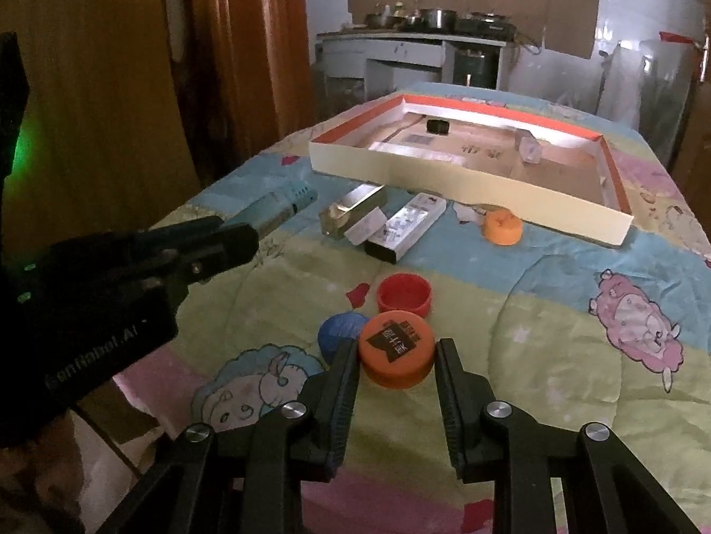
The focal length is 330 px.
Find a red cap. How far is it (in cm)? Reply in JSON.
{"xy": [404, 294], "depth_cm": 18.1}
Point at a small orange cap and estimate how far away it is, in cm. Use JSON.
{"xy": [502, 227], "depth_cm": 22.6}
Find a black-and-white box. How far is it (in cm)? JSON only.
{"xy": [406, 229], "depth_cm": 22.5}
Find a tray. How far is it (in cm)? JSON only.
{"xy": [458, 179], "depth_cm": 25.5}
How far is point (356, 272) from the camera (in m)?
0.209
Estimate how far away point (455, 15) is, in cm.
149.6
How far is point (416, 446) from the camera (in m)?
0.125
